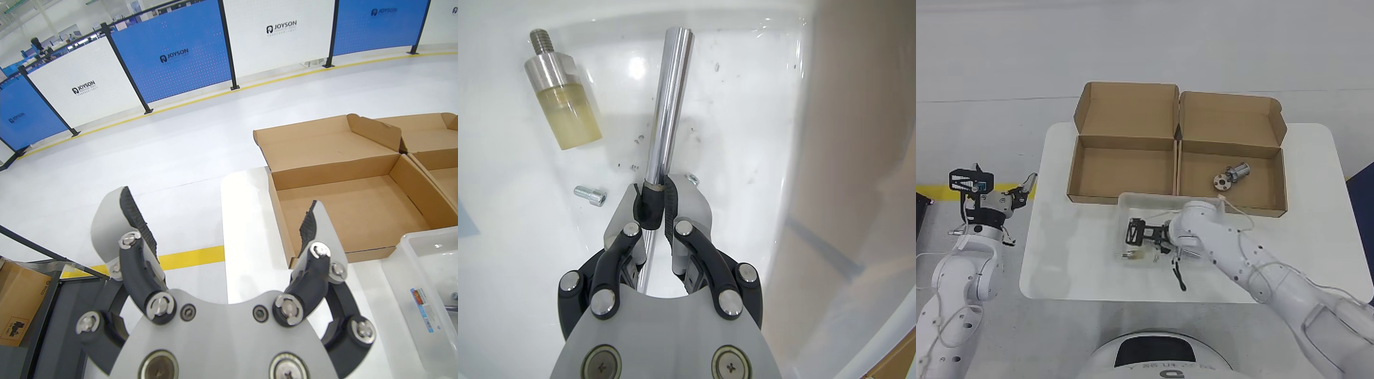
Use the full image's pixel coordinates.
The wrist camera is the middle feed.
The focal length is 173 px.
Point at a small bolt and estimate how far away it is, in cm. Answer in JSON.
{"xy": [591, 195], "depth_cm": 12.7}
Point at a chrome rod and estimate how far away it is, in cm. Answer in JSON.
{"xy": [669, 100], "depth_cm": 10.4}
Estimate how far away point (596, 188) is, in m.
0.13
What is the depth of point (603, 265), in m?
0.07
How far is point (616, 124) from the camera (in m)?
0.11
